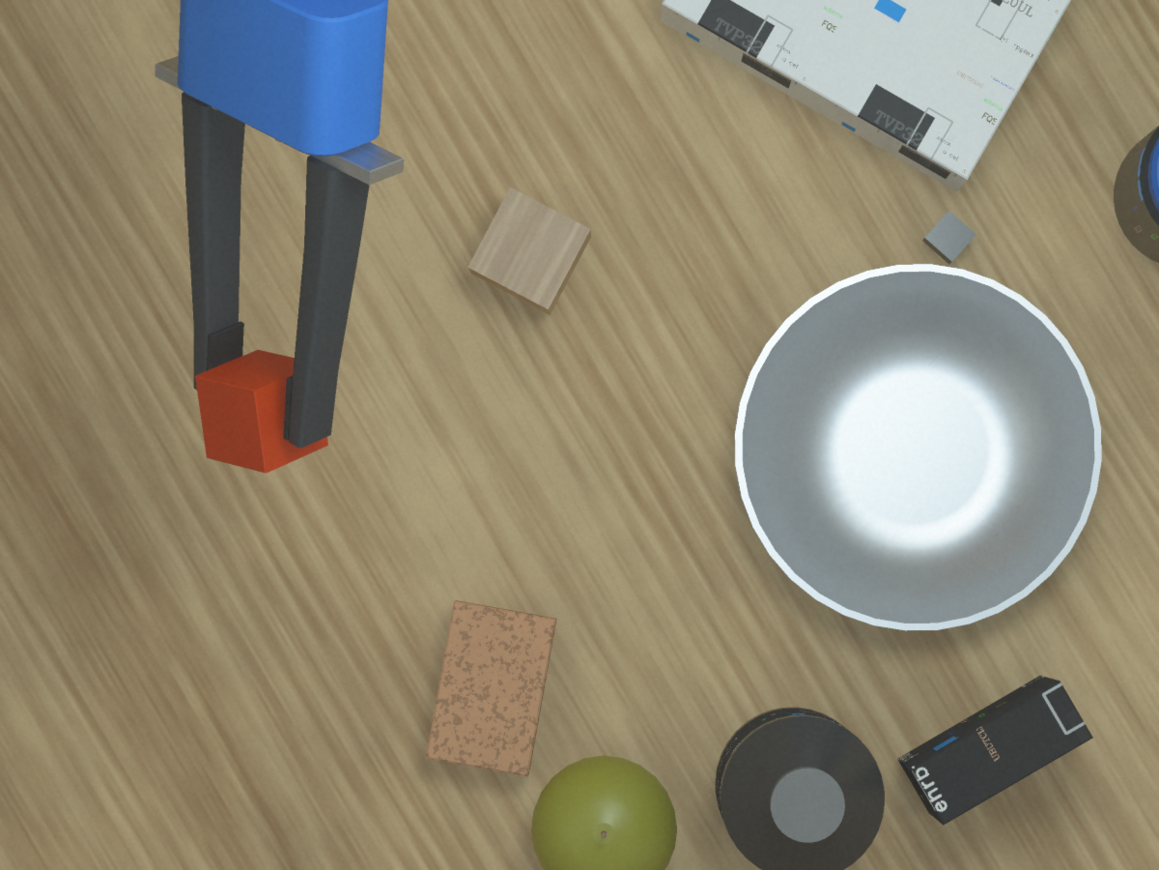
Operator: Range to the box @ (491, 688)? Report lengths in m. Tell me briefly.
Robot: From where the picture was taken, the box @ (491, 688) is about 1.75 m away.
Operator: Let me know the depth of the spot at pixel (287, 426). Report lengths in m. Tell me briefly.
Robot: The distance from the camera to the spot at pixel (287, 426) is 1.54 m.
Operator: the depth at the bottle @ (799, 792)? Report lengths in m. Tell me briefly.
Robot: The camera sees the bottle @ (799, 792) at a depth of 1.61 m.
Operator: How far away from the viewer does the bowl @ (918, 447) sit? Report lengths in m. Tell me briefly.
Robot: The bowl @ (918, 447) lies at roughly 1.77 m from the camera.
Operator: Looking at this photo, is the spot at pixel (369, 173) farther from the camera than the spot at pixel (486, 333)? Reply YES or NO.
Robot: NO
